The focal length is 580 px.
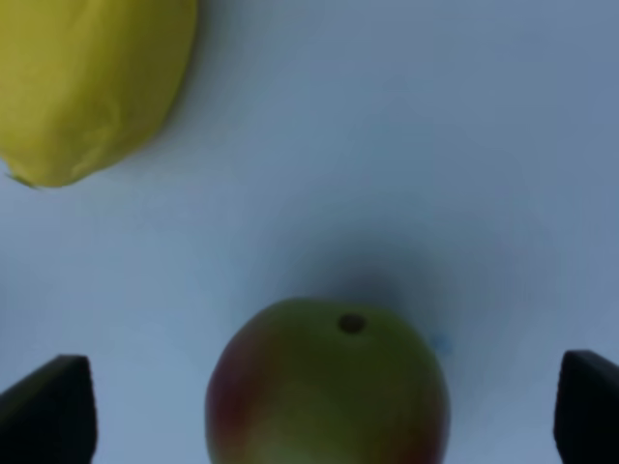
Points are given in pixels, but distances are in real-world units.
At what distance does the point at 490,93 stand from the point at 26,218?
6.71 inches

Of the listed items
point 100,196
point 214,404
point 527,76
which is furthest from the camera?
point 100,196

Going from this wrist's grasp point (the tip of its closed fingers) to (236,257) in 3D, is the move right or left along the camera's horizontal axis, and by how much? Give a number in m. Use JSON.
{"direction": "left", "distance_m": 0.031}

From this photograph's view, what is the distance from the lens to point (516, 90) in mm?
191

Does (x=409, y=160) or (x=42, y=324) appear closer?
(x=409, y=160)

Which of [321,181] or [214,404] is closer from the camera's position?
[214,404]

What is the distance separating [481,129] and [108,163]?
121 mm

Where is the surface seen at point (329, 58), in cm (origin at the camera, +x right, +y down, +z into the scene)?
(0.7, -5.9, 19.7)

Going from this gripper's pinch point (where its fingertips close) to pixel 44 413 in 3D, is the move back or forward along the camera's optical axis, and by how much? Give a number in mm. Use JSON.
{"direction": "back", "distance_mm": 20}

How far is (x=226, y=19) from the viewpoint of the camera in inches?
7.85

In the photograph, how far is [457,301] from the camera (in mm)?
202

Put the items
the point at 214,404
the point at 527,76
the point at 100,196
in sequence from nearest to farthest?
the point at 214,404, the point at 527,76, the point at 100,196

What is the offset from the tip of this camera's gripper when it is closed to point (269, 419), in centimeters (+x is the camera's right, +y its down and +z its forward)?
(-1.4, 1.5, 2.7)

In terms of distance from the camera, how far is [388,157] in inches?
7.82

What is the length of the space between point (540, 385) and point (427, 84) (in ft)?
0.36

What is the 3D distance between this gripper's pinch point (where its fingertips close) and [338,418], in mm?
29

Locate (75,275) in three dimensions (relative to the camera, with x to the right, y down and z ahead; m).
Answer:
(-0.086, 0.015, 0.218)

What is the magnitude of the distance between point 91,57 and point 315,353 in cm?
9.6

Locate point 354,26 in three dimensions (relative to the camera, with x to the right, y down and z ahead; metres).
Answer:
(0.015, -0.069, 0.195)

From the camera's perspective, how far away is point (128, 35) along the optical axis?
0.505ft

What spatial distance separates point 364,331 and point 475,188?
0.07 m

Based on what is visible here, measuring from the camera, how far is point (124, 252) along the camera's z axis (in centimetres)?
21.4

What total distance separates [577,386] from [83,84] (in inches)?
5.32

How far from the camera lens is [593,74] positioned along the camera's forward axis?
7.40 inches

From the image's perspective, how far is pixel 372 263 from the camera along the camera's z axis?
0.668 ft

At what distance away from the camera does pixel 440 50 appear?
0.19 metres

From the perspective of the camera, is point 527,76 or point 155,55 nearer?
point 155,55
